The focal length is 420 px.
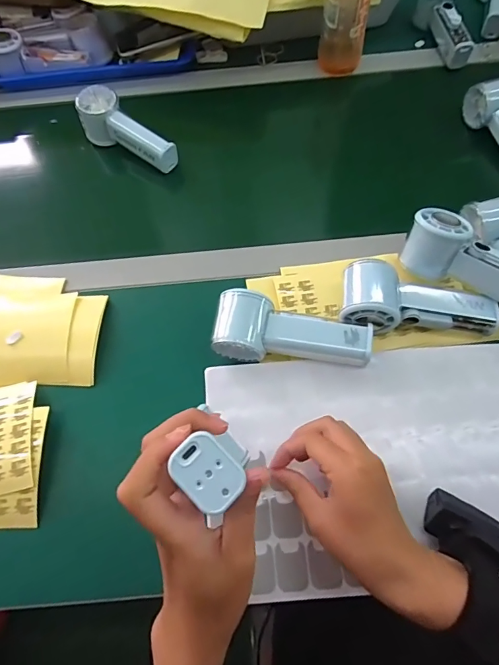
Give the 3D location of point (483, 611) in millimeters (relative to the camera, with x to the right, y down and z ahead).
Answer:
(158, 188, 300)

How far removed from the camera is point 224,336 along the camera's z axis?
0.402m

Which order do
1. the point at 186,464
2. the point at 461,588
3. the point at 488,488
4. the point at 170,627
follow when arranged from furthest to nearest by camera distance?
the point at 488,488
the point at 461,588
the point at 170,627
the point at 186,464

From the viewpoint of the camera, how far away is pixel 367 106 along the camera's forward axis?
2.560ft

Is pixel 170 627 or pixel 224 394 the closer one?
pixel 170 627

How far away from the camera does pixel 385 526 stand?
30.0cm

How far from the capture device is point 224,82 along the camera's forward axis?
2.153ft

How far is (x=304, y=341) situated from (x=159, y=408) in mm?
165

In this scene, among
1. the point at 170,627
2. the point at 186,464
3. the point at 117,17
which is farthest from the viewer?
the point at 117,17

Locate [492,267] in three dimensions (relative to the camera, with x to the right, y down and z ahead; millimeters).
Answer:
(234, -63, 402)

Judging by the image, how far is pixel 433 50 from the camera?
0.617m

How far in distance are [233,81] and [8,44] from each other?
1.106 feet

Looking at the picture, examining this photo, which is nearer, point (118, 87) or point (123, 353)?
point (123, 353)

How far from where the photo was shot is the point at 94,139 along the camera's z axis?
1.855 ft

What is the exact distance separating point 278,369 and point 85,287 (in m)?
0.244

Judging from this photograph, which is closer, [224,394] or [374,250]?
[224,394]

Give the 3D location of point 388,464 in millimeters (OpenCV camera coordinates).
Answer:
(124, 117, 385)

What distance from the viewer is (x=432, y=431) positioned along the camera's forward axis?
38.5cm

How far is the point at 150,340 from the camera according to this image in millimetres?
449

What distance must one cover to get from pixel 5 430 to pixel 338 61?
2.094 ft

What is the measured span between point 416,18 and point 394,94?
11.4 centimetres

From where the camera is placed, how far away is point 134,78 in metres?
0.633

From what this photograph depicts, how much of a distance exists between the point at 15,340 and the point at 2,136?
1.924ft
